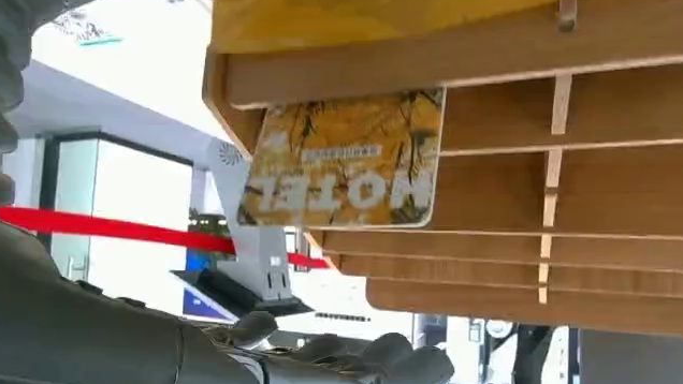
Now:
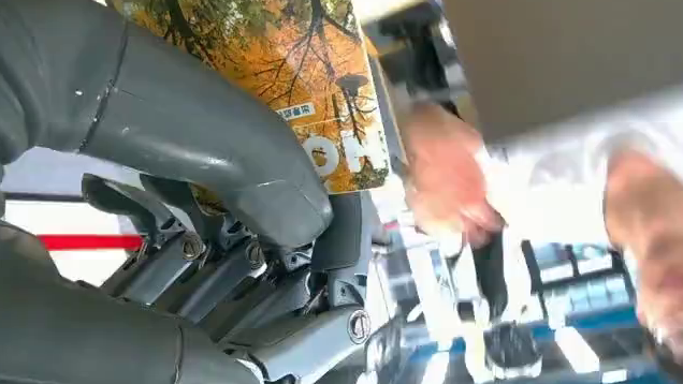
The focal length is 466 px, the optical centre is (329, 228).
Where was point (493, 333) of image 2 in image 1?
out of view
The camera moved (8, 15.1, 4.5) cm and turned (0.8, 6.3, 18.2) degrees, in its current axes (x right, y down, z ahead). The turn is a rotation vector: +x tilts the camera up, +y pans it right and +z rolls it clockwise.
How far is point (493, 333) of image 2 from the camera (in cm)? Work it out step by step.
Same point in image 1: out of view, so can't triangulate
Depth ~ 196.1 cm
